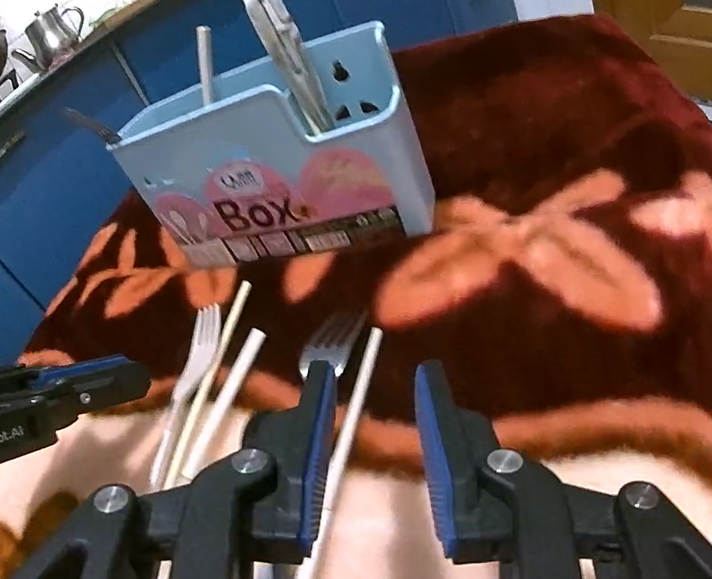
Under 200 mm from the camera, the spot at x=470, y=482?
Yes.
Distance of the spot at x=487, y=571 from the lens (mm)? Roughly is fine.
Around 131 mm.
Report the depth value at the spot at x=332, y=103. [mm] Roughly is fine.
Around 273 mm.
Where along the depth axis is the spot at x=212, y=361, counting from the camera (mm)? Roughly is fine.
Around 243 mm.
